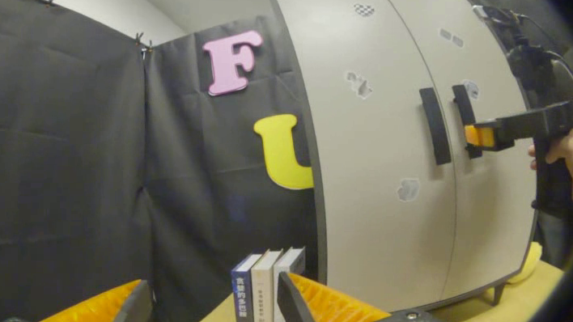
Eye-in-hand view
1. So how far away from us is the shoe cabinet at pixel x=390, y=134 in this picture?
44.1 cm from the camera.
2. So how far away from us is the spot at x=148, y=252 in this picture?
89.3 cm from the camera.
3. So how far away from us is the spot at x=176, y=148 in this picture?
100.4 cm from the camera.
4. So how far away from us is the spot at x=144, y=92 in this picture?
105.0 cm from the camera.
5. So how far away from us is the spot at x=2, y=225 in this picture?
34.0 cm from the camera.
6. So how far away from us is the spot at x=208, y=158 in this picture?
102.1 cm from the camera.
